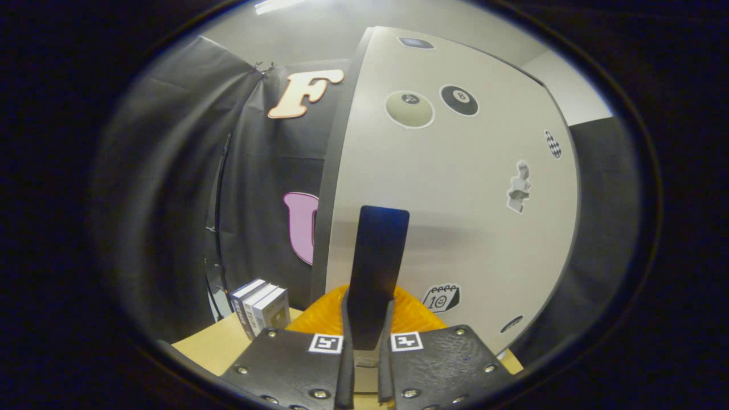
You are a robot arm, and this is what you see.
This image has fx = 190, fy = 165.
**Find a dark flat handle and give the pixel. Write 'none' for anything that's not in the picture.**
x=379, y=261

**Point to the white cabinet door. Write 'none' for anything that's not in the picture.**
x=455, y=188

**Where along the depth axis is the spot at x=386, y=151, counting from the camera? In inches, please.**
Approximately 5.0 inches.

